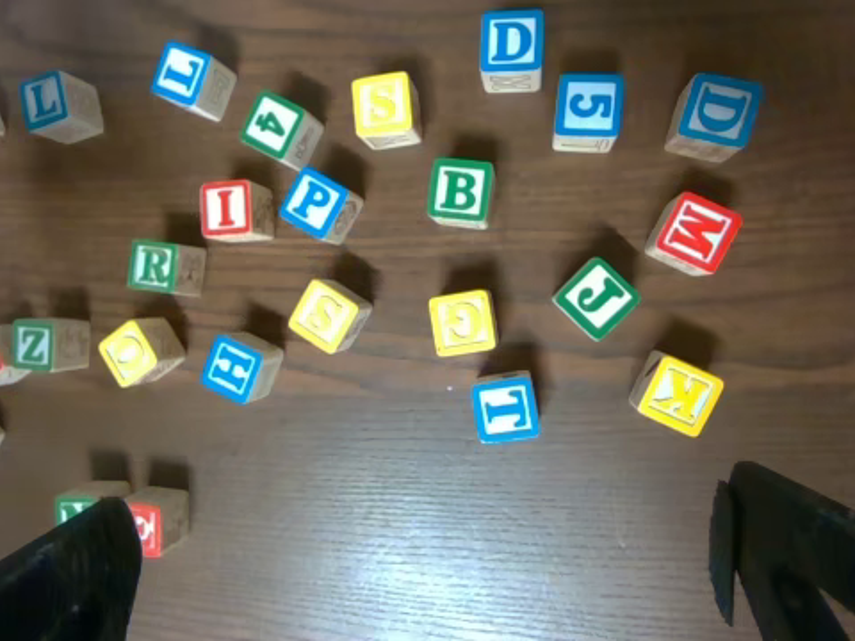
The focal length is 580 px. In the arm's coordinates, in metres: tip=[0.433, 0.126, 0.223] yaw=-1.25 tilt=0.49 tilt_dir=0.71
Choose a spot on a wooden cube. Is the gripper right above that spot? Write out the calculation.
Wooden cube: pixel (141, 348)
Where the gripper would land: (493, 398)
Gap right in the picture ≈ -0.199 m
Gap up in the picture ≈ 0.022 m
Picture right, in the arm's axes = (cos(yaw), sin(yaw)) = (cos(-1.25), sin(-1.25)) = (0.315, -0.949)
Picture up, in the arm's axes = (-sin(yaw), cos(yaw)) = (0.949, 0.315)
Move = gap right · picture right + gap up · picture up = -0.199 · (0.315, -0.949) + 0.022 · (0.949, 0.315) = (-0.042, 0.196) m
Goal = tip + move = (0.433, 0.126) + (-0.042, 0.196) = (0.391, 0.322) m
Distance to move = √((-0.042)² + 0.196²) = 0.200 m
Lined up (within 0.02 m)? 0.200 ≥ 0.02, so no
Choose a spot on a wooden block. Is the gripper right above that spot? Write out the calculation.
Wooden block: pixel (57, 97)
Where the gripper would land: (493, 398)
Gap right in the picture ≈ -0.253 m
Gap up in the picture ≈ 0.168 m
Picture right, in the arm's axes = (cos(yaw), sin(yaw)) = (cos(-1.25), sin(-1.25)) = (0.315, -0.949)
Picture up, in the arm's axes = (-sin(yaw), cos(yaw)) = (0.949, 0.315)
Move = gap right · picture right + gap up · picture up = -0.253 · (0.315, -0.949) + 0.168 · (0.949, 0.315) = (0.080, 0.293) m
Goal = tip + move = (0.433, 0.126) + (0.080, 0.293) = (0.513, 0.419) m
Distance to move = √(0.080² + 0.293²) = 0.304 m
Lined up (within 0.02 m)? 0.304 ≥ 0.02, so no
